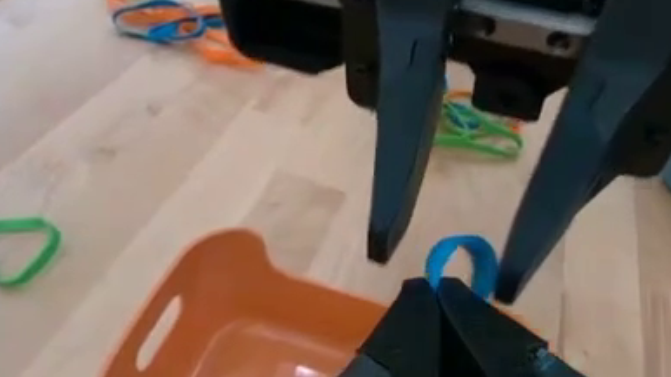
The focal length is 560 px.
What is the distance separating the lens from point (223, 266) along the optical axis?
9.82 inches

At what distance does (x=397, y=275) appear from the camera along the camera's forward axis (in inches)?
12.30

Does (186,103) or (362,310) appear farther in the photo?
(186,103)

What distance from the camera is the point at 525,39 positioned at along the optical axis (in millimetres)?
147

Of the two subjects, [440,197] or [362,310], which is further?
[440,197]

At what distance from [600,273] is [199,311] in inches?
9.23

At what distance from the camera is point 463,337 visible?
7.7 centimetres

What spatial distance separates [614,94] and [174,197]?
27.2 cm

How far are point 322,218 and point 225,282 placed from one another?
0.317 ft

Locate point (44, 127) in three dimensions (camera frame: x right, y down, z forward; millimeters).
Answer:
(-181, -38, 368)

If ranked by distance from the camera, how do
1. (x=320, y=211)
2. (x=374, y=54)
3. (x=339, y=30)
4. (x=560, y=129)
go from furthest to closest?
1. (x=320, y=211)
2. (x=339, y=30)
3. (x=374, y=54)
4. (x=560, y=129)

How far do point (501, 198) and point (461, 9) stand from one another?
0.781ft

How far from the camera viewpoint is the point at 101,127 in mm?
374

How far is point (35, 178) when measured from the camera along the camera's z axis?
1.104ft

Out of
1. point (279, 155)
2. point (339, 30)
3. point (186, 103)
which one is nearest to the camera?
point (339, 30)

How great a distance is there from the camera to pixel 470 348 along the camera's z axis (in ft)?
0.241

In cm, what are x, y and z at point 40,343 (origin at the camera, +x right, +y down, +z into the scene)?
(-13.4, 7.1, 26.3)

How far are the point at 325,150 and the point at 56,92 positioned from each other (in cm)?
18.5

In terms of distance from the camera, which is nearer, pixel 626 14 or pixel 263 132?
pixel 626 14

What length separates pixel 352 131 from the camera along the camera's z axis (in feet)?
1.316

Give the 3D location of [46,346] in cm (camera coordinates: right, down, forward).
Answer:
(-13.1, 7.2, 26.2)

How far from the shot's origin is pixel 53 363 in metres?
0.256

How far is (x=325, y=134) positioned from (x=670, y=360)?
0.253 metres
